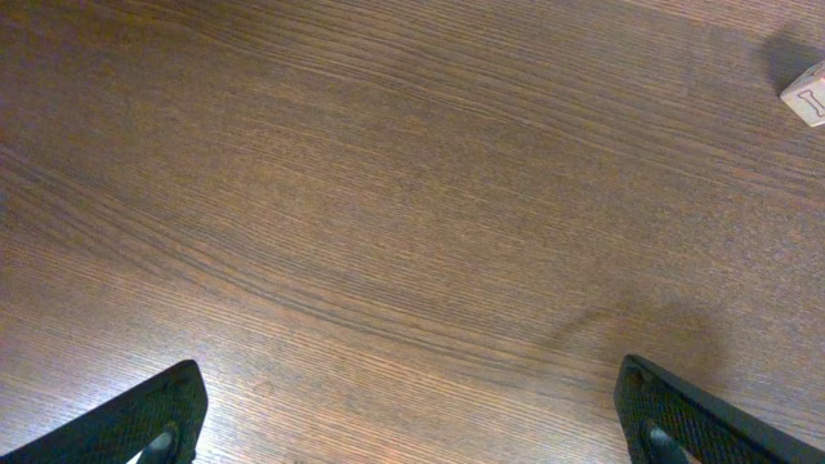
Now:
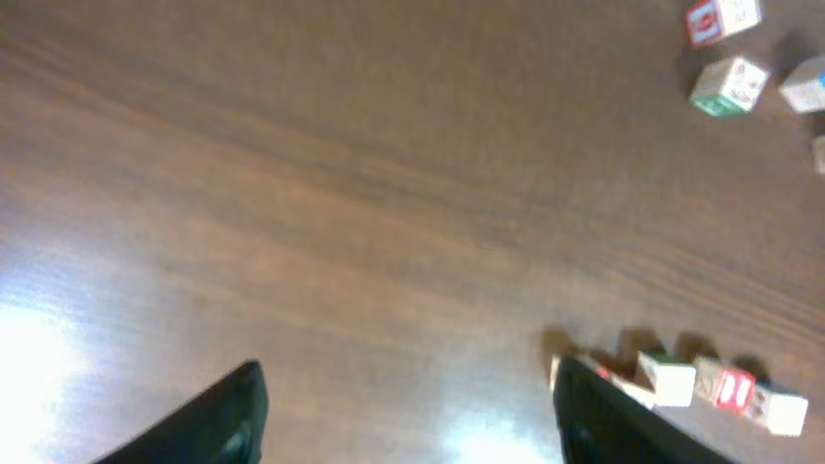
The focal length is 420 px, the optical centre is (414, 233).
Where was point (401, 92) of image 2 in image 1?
[534, 264]
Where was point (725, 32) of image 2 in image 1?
out of view
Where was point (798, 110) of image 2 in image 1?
out of view
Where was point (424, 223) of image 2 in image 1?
[569, 410]
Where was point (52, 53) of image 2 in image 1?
[200, 252]
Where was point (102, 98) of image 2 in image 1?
[239, 290]
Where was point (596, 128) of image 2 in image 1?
[776, 287]
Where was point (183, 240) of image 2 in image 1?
[310, 431]
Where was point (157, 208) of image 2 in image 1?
[286, 397]
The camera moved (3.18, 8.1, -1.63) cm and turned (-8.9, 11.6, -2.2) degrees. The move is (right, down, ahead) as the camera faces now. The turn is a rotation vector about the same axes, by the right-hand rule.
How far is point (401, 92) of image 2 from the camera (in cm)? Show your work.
Match in image 1: (534, 264)
Lens distortion: small
Without the rotation = (534, 264) rotated by (8.9, -11.6, 2.2) degrees = (446, 201)
Disparity in y = 201 − 92 = 109 px
Pixels from centre = 201 − 233 = -32 px
Depth = (focal length × move down − pixels from centre × move ahead) ÷ disparity = (420 × 8.1 − (-32) × (-1.63)) ÷ 109 = (3402 − 52.16) ÷ 109 = 3349.84 ÷ 109 = 30.7 cm
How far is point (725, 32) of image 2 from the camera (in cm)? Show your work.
Match in image 1: out of view, so can't triangulate
Estimated depth ≈ 30.7 cm
